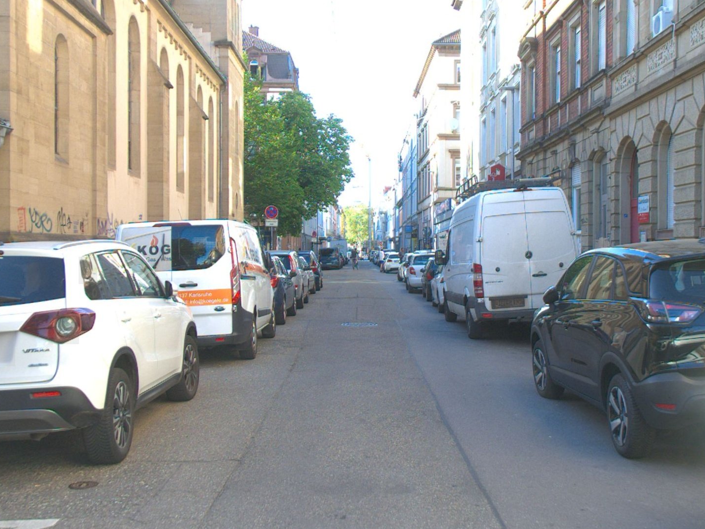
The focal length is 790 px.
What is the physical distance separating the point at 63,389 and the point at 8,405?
1.18ft

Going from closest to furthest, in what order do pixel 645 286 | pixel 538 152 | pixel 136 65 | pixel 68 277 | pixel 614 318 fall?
pixel 68 277 < pixel 645 286 < pixel 614 318 < pixel 136 65 < pixel 538 152

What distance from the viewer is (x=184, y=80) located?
97.4ft

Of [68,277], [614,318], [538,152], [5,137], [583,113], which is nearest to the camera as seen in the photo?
[68,277]

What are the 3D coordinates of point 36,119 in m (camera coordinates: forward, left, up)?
(15.06, 5.93, 2.59)

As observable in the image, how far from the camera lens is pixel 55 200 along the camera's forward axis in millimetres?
16061

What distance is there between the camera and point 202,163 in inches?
1206

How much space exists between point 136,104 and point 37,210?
9.29 meters

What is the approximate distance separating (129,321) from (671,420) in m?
4.10

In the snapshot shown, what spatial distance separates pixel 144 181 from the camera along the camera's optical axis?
79.0 feet

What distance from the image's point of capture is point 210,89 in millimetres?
34582

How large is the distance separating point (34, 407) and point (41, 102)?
11.4 m

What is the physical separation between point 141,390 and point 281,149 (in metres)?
37.1

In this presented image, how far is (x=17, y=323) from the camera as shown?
208 inches

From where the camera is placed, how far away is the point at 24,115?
14.3 m

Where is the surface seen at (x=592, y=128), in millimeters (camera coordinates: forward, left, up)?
(19901, -6105, 3287)

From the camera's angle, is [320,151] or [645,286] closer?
[645,286]

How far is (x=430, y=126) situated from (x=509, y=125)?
3420 cm

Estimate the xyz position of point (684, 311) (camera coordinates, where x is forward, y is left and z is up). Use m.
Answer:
(5.61, -2.38, -0.32)

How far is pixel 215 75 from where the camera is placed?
34.6 meters

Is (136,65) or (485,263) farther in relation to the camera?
(136,65)

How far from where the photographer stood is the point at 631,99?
16.9 metres

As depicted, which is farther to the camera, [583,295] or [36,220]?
[36,220]
